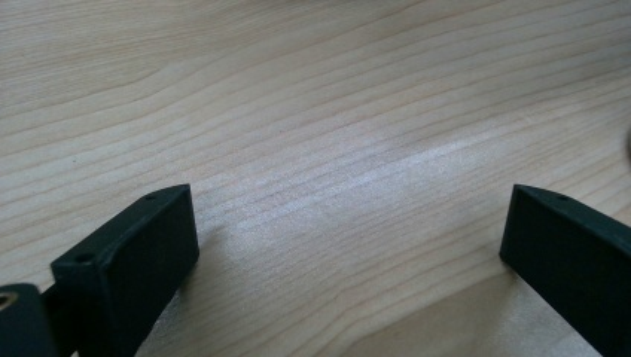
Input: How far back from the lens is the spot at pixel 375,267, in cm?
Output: 8.8
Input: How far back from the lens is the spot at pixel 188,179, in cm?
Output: 10.1
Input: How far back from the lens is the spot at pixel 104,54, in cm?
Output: 12.7
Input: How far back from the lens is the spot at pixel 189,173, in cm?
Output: 10.2
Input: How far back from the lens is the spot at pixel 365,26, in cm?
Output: 13.3
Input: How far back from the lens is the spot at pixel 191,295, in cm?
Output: 8.5
